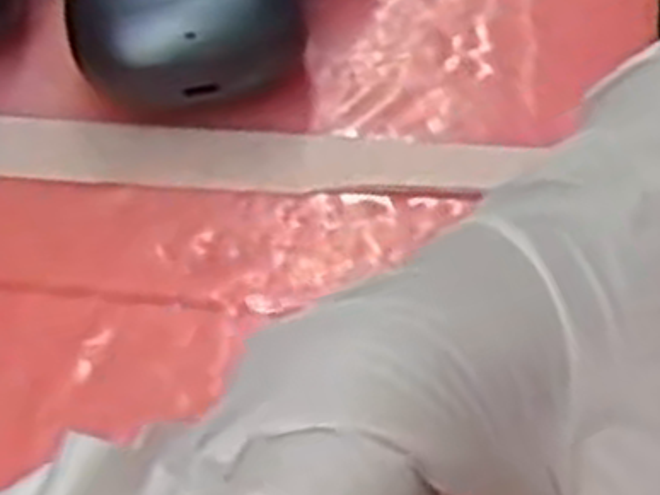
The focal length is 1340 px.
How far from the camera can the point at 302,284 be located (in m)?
0.31

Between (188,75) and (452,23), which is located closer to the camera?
(188,75)

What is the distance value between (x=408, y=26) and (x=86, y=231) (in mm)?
102

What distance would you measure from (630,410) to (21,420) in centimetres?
15.6

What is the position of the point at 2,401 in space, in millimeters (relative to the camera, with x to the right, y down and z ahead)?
(-69, 33, 295)

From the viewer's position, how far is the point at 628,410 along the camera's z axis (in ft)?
0.58

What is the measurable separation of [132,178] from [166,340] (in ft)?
0.17

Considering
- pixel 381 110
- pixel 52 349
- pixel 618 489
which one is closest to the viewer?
pixel 618 489

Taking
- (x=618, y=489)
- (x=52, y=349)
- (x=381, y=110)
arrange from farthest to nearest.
(x=381, y=110) → (x=52, y=349) → (x=618, y=489)

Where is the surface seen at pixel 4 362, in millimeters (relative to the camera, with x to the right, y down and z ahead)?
(-70, 25, 300)

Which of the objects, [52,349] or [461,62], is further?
[461,62]

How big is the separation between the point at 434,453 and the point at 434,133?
6.79 inches

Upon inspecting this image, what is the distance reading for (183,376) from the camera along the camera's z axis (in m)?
0.30

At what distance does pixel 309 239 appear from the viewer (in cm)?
31.4

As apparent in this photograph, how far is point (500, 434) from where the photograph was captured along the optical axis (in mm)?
176

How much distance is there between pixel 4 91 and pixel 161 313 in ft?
0.26

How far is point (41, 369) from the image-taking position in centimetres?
30.0

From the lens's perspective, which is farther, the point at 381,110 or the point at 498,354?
the point at 381,110

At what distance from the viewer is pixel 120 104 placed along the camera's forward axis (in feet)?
1.11

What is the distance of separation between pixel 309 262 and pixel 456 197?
4.0cm

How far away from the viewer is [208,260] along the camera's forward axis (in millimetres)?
315

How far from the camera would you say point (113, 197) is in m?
0.33

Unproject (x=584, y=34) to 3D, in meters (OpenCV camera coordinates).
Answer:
(0.068, -0.057, 0.357)
